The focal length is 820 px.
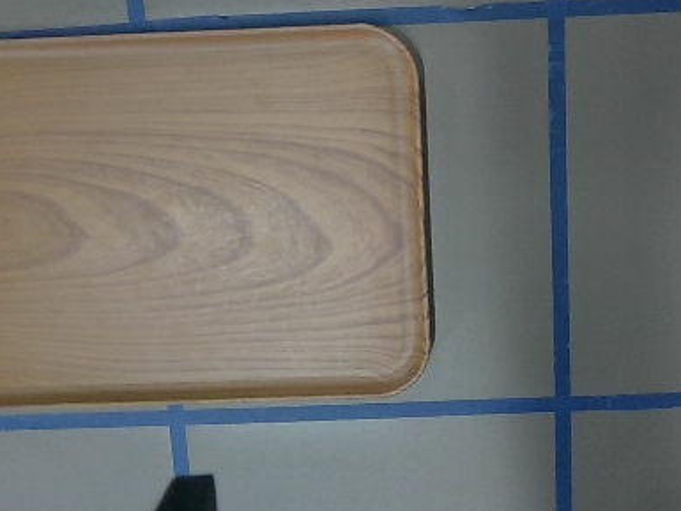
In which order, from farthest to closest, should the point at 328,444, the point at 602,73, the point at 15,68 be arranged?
the point at 328,444 → the point at 15,68 → the point at 602,73

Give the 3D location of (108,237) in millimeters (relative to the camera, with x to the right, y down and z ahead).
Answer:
(-139, -11, 503)

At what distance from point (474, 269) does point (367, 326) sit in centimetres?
7.4

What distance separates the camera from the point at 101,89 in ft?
1.582

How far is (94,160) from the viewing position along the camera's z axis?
493 millimetres

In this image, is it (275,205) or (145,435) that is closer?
(275,205)

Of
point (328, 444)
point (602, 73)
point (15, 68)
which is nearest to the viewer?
point (602, 73)

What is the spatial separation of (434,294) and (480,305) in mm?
29

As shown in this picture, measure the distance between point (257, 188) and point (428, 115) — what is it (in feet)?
0.361

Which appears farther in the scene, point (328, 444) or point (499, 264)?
point (328, 444)

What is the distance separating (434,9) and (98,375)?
303 mm

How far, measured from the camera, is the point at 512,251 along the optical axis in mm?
485

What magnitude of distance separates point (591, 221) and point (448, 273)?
0.090m

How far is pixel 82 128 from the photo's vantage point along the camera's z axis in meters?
0.489

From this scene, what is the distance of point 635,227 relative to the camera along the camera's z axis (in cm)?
47.4

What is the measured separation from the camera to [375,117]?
0.470 m

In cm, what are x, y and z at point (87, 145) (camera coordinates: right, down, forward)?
(-14.9, -6.5, 49.1)

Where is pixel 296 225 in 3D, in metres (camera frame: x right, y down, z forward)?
(-0.026, -0.018, 0.491)

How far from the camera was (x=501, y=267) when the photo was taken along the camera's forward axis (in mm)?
488

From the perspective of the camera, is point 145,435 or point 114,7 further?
point 145,435

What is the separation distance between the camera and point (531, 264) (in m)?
0.485

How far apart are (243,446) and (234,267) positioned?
116 millimetres

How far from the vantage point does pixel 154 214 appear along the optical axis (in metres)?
0.497
